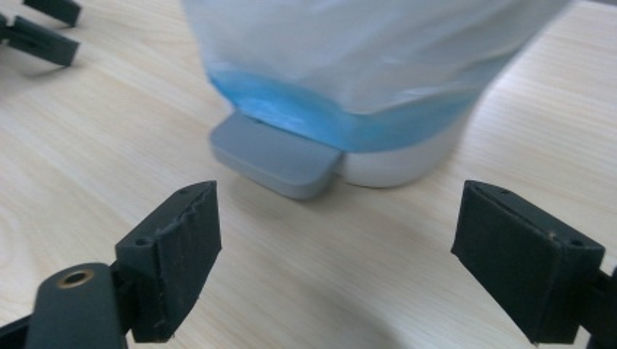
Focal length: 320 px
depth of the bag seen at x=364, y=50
0.118 metres
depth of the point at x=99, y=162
0.201 metres
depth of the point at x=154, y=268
0.060 metres
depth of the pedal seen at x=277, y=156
0.160 metres
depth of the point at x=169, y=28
0.312 metres
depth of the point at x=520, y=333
0.139 metres
